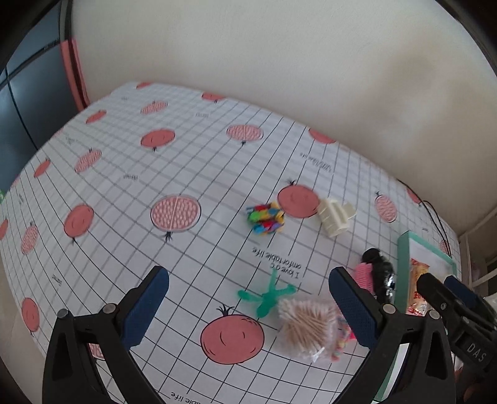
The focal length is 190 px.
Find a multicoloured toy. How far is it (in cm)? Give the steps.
Location: (266, 219)
Edge pixels: (250, 222), (283, 215)
Size in pixels = sqrt((283 - 250)^2 + (222 - 215)^2) = 34 px
Physical size ≈ 4.2 cm
Distance from the camera = focal length * physical size / size in pixels = 190 * 4.2 / 34 = 23.5 cm
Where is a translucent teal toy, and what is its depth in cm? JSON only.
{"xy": [268, 299], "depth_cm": 20.8}
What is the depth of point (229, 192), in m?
0.280
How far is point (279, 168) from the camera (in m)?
0.318
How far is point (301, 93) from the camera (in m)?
0.402
